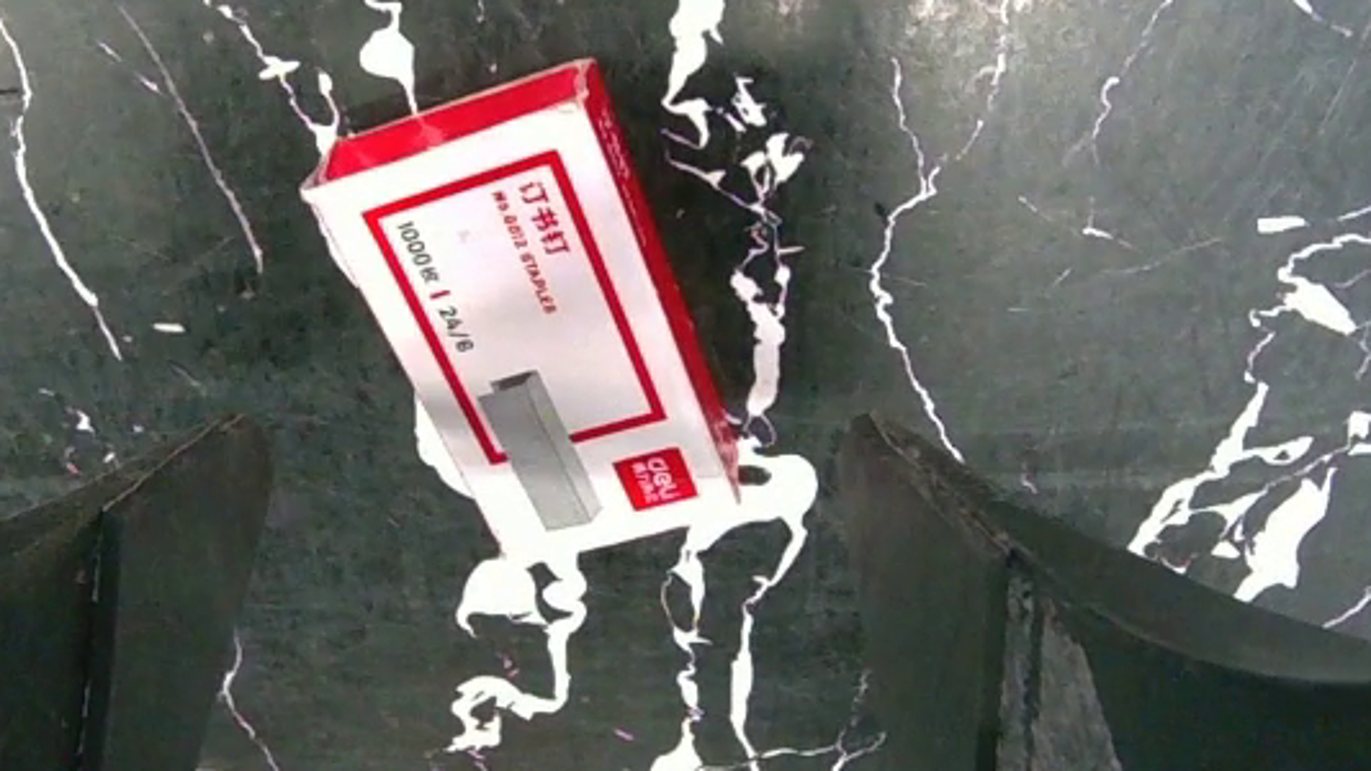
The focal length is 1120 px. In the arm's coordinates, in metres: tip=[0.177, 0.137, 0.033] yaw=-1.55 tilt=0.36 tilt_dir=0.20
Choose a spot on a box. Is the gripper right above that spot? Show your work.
Box: at (505, 263)
Where the gripper would land: (553, 406)
Error right in the image ≈ -0.006 m
Error up in the image ≈ 0.023 m
Image right, in the arm's axes = (cos(yaw), sin(yaw)) = (cos(-1.55), sin(-1.55)) = (0.021, -1.000)
Image up, in the arm's axes = (-sin(yaw), cos(yaw)) = (1.000, 0.021)
Move = error right × image right + error up × image up = -0.006 × (0.021, -1.000) + 0.023 × (1.000, 0.021) = (0.023, 0.006) m
New position = tip + move = (0.177, 0.137) + (0.023, 0.006) = (0.200, 0.143) m
Length of the move = √(0.023² + 0.006²) = 0.024 m
Lined up (within 0.02 m)? 0.024 ≥ 0.02, so no
